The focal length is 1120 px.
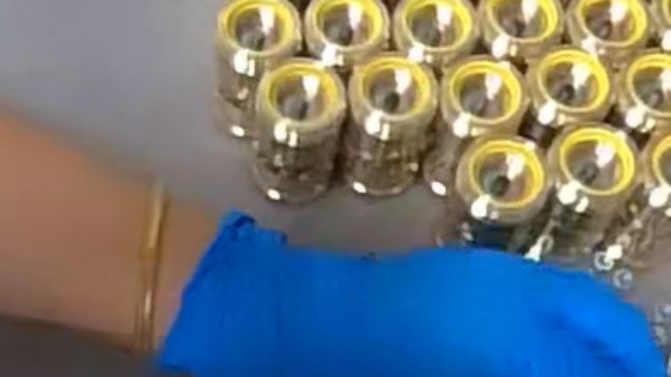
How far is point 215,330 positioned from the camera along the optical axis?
1.164ft

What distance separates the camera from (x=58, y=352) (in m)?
0.401

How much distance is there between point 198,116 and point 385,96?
0.083 meters

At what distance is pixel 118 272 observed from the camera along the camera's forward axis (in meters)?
0.352

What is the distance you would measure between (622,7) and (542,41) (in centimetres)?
3.5

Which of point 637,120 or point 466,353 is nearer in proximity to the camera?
point 466,353

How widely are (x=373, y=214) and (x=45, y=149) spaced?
0.144 metres

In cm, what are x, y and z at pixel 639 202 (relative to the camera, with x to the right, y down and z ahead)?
(10.7, 0.5, 40.0)

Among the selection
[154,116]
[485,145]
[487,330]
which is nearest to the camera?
[487,330]

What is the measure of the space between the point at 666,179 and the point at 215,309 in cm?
16.2

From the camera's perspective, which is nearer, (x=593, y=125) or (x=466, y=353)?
(x=466, y=353)

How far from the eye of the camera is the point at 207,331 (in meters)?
0.355

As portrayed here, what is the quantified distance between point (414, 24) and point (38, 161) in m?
0.148

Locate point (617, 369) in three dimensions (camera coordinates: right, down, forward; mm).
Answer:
(89, 57, 359)

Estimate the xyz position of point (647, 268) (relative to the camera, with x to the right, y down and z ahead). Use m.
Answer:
(0.120, 0.031, 0.438)

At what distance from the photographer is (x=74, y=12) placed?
47.6cm

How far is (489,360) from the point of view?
342 mm

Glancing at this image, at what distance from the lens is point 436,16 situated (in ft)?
1.352

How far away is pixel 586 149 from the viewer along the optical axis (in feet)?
1.296

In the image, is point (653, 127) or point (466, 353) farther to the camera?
point (653, 127)

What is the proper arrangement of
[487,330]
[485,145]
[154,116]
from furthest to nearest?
1. [154,116]
2. [485,145]
3. [487,330]

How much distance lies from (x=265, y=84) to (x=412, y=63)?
0.174 feet

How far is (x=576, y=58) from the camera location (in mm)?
405
